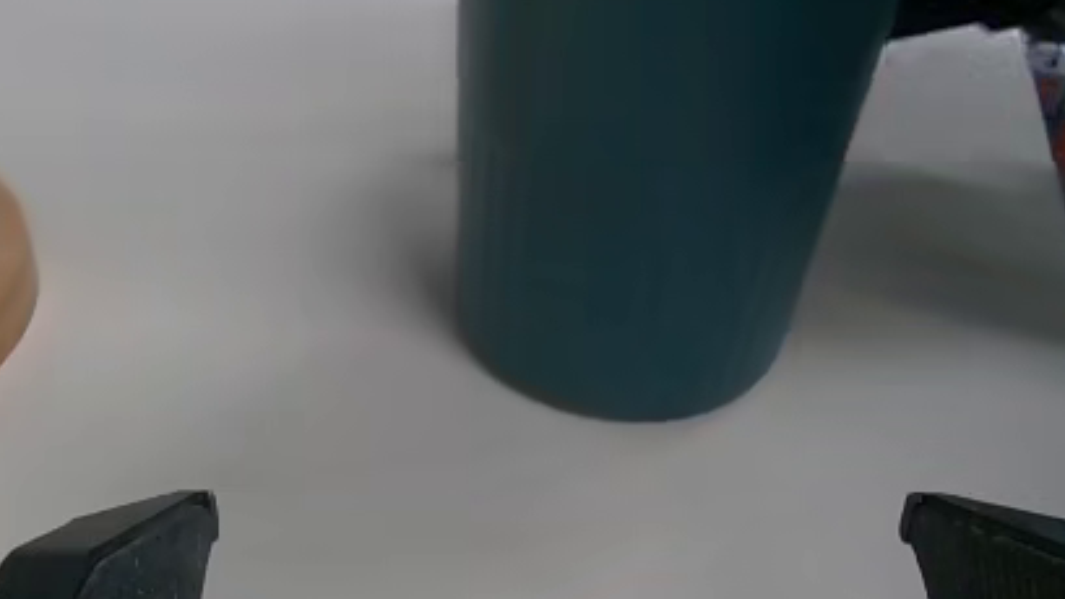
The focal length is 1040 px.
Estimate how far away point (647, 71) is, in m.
0.16
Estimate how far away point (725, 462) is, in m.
0.20
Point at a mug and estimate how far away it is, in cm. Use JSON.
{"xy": [657, 69], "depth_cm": 15.9}
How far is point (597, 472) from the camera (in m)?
0.20
